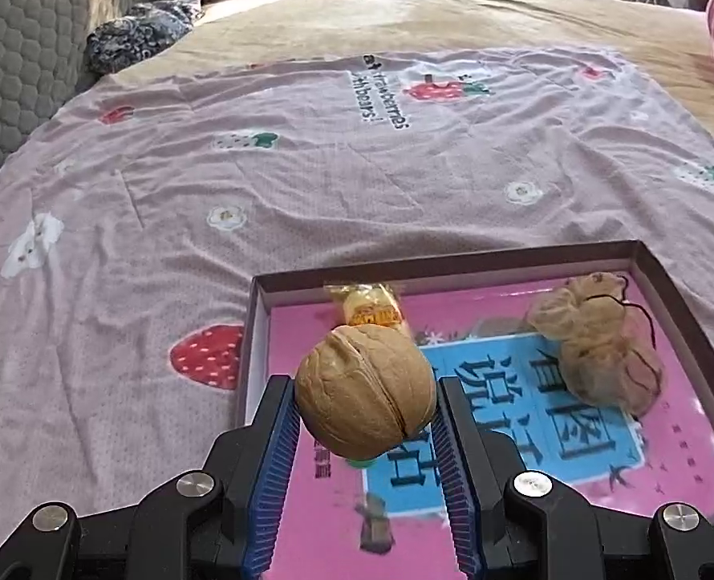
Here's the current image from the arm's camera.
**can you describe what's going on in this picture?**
a black gripper holds a walnut over a shallow box with a pink and blue printed inside, resting on a pink strawberry-patterned cloth.

**camera to the yellow wrapped candy seen at [368, 306] distance pls
Measure in cm. Digits only.**
32.5

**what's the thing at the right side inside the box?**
a sheer tan mesh bag with a dark cord

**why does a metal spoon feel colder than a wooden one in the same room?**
metal conducts heat away from your hand faster than wood does.

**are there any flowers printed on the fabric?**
yes, small white ones

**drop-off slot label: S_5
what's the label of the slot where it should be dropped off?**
S_5

**Not the pixel distance, the real one: how far is the yellow wrapped candy seen at [368, 306] from the spot at pixel [450, 155]? Measure in cm. Digits only.**
23.0

